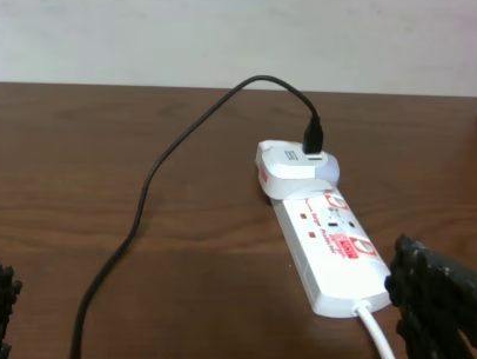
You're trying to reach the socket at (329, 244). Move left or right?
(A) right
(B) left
A

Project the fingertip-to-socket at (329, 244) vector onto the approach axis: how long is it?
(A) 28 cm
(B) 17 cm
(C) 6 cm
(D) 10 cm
B

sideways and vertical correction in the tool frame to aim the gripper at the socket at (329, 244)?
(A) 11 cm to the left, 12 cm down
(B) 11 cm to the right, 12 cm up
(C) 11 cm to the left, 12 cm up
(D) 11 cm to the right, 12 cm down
D

